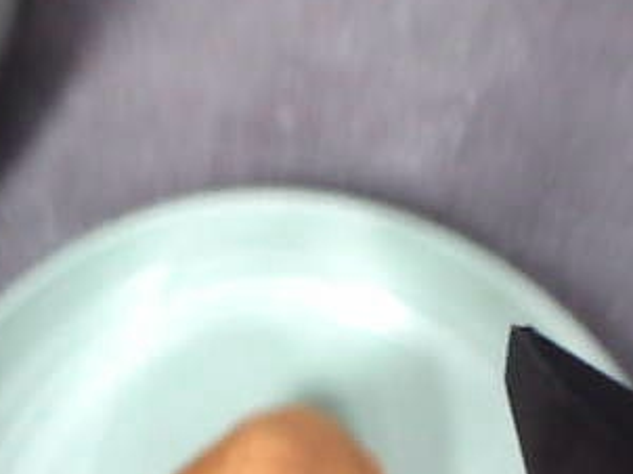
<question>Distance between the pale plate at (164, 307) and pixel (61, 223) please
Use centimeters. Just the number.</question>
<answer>4.8</answer>
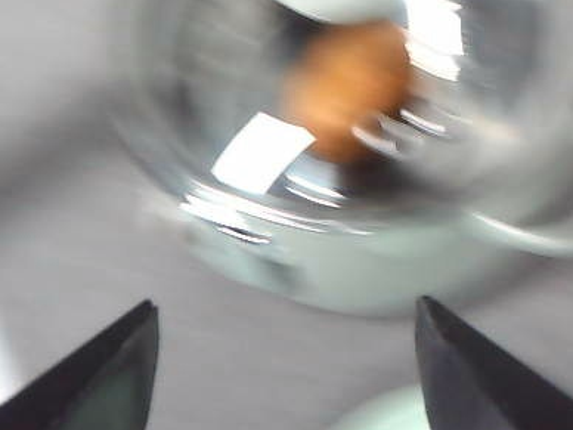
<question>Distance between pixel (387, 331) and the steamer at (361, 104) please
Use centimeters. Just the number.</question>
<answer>13.8</answer>
